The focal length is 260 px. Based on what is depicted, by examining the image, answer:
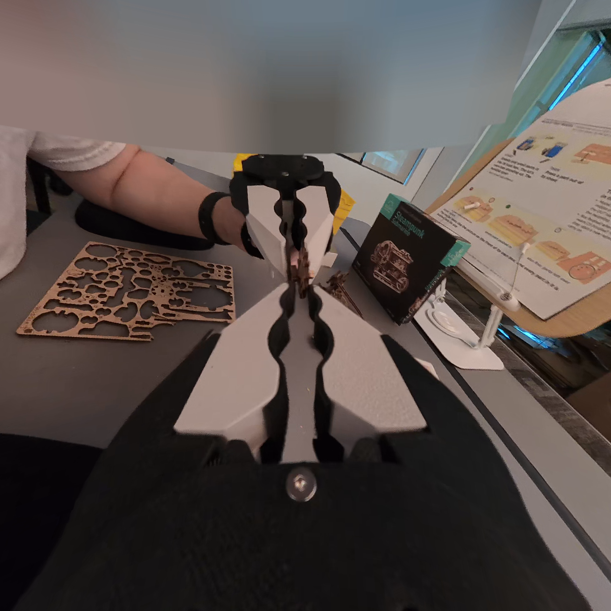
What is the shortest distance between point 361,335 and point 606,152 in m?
0.516

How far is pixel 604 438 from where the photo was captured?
183.1 cm

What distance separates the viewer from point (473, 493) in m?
0.052

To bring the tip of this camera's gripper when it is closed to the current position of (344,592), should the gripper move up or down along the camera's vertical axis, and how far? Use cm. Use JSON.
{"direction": "down", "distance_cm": 5.6}

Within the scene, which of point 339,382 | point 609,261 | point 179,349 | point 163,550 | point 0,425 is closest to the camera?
point 163,550

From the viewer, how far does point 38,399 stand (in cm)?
18.7

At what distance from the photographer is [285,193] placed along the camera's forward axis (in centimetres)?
22.5

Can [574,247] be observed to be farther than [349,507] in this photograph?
Yes

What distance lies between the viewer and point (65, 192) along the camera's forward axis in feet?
4.161

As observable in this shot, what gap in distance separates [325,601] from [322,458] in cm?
21.8

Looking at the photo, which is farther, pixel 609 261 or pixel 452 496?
pixel 609 261

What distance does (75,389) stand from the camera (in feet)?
0.658

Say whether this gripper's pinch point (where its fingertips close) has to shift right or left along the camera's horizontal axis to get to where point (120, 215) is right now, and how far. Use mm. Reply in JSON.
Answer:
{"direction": "left", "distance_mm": 260}

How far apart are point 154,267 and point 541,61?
408.5cm

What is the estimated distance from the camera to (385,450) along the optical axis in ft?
0.199

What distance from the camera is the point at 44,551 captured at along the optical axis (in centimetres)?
12.6

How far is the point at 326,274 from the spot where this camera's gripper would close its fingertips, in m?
0.374

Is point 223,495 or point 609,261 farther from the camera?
point 609,261

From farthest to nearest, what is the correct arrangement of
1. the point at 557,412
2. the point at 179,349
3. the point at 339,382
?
the point at 557,412 > the point at 179,349 > the point at 339,382

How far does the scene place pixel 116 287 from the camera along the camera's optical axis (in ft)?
0.941

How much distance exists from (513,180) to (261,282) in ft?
1.486

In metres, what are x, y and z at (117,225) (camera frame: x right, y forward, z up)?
(-0.260, 0.355, 0.110)

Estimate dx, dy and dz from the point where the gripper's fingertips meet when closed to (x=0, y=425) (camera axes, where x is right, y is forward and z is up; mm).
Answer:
(-199, 16, -92)

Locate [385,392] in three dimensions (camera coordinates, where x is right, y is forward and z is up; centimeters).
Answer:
(2.3, 7.3, -2.5)

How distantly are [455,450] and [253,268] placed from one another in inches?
15.85

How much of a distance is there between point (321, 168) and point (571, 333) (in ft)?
1.167

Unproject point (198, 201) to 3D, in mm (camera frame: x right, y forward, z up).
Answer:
(-139, 333, 135)
